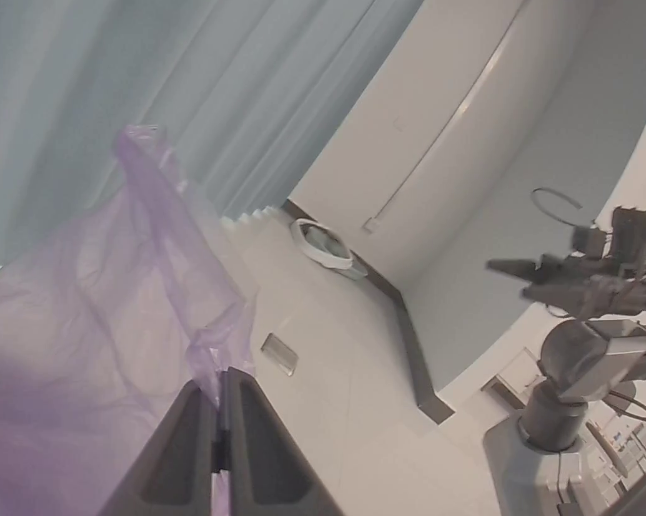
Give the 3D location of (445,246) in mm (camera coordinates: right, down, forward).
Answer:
(850, -67, 2304)

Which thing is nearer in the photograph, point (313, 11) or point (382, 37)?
point (313, 11)

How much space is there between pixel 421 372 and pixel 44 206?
1.567m

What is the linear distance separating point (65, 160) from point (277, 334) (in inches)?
31.84

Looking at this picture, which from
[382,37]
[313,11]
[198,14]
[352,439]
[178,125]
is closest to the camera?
[198,14]

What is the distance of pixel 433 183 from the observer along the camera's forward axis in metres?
2.175

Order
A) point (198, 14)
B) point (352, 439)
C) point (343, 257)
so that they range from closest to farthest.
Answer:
point (198, 14) → point (352, 439) → point (343, 257)

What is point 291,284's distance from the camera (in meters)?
1.399

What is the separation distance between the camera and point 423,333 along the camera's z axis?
5.931ft

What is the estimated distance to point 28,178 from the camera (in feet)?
1.088

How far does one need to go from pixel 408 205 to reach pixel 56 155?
212.5 centimetres

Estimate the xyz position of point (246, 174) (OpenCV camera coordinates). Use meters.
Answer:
(-0.264, -0.297, 1.106)

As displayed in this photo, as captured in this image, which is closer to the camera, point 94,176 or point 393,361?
point 94,176

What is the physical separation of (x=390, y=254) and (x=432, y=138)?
82.3 centimetres

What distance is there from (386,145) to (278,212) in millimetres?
835

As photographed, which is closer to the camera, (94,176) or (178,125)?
(94,176)

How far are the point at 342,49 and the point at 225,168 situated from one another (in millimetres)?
638

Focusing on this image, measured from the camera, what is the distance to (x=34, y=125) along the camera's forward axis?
29.1 centimetres

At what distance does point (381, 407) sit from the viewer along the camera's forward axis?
1.141 metres

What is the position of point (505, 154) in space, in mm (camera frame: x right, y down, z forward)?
(1257, -632, 2078)

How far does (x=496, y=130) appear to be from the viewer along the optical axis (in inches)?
79.98

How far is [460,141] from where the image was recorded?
6.799 feet

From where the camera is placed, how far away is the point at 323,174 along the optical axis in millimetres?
2154
